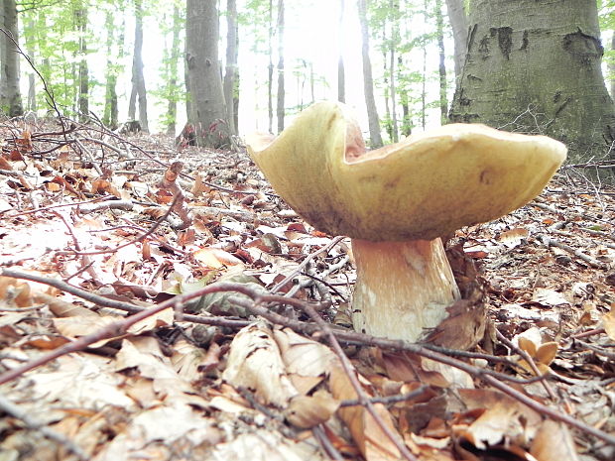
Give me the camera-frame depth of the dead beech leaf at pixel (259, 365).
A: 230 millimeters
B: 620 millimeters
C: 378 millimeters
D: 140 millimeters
A
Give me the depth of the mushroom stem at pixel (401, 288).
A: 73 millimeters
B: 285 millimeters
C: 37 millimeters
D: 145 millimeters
B
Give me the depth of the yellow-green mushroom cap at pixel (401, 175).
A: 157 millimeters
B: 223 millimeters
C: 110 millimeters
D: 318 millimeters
B
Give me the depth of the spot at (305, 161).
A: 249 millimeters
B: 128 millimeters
A
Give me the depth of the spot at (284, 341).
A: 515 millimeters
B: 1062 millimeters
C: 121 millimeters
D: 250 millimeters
D
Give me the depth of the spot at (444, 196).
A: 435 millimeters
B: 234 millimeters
B
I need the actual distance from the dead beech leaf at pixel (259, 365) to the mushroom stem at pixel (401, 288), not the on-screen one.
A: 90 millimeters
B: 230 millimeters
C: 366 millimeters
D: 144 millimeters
A
